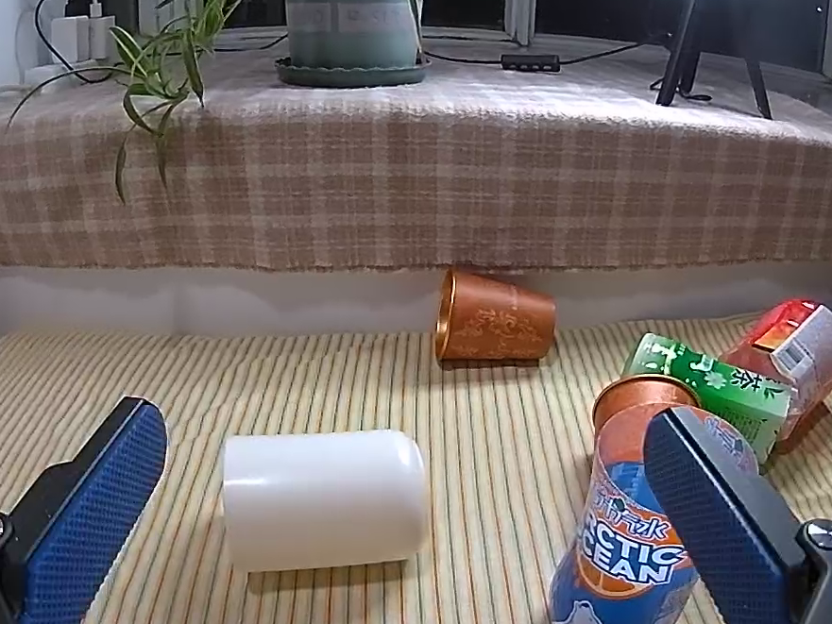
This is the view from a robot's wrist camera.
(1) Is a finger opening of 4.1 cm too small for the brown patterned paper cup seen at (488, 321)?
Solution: yes
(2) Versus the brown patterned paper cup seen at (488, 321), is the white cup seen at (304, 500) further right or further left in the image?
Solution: left
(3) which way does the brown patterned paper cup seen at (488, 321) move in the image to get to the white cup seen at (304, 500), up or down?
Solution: down
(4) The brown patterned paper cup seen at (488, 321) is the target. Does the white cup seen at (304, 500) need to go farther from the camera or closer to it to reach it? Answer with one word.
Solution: farther
